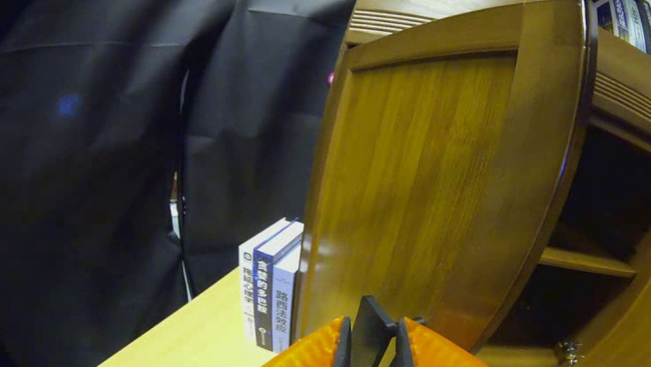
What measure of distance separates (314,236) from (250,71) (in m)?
0.469

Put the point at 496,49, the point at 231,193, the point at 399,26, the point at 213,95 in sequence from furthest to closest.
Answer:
1. the point at 231,193
2. the point at 213,95
3. the point at 399,26
4. the point at 496,49

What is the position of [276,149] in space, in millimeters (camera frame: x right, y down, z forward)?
(-122, -96, 690)

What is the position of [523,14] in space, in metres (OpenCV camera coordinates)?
(0.090, -0.097, 0.088)

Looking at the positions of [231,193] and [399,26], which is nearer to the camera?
[399,26]

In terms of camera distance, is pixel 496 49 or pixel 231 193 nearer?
pixel 496 49

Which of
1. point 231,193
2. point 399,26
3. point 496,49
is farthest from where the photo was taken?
point 231,193

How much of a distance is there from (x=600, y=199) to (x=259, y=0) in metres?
0.925

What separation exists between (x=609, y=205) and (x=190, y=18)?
3.109ft

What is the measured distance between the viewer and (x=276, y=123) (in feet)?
2.167

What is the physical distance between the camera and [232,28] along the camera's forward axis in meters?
0.539

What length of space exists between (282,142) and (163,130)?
0.953ft

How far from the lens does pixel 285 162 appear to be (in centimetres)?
70.3

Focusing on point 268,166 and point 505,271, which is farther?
point 268,166

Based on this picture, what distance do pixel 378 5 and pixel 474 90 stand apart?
228 mm

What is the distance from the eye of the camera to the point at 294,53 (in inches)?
23.62

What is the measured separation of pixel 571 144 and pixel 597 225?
533mm

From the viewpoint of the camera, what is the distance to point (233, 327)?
0.516 m

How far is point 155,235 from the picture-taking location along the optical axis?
0.623 metres

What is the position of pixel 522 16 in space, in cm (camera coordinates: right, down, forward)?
(8.9, -9.5, 8.9)

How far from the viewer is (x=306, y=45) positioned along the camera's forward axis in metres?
0.597

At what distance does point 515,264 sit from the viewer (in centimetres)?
9.8

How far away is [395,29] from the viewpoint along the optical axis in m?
0.270
